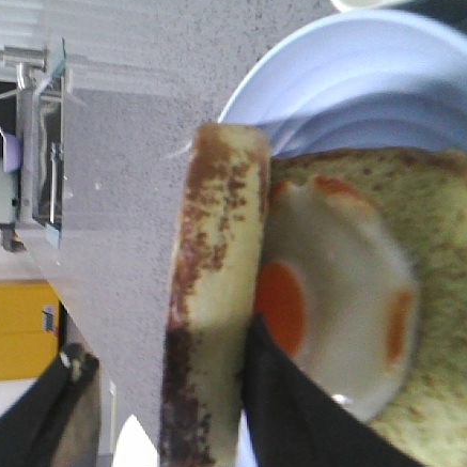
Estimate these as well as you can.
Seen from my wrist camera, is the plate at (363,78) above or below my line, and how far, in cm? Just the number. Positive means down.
-5.8
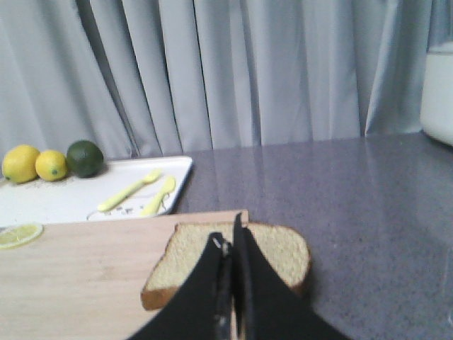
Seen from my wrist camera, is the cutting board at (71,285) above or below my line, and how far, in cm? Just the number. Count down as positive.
15.9
